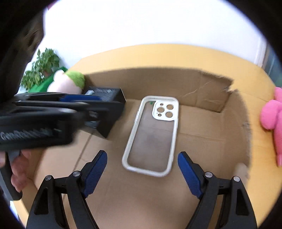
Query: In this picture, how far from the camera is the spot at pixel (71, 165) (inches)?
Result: 6.7 inches
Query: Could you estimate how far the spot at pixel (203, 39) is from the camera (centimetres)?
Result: 36.6 centimetres
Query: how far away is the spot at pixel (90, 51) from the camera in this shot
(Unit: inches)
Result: 24.5 inches
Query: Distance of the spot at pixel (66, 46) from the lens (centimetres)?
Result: 59.1 centimetres
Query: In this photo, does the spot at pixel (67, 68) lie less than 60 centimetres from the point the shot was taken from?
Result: no
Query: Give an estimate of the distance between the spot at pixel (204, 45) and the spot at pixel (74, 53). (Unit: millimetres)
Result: 957 millimetres
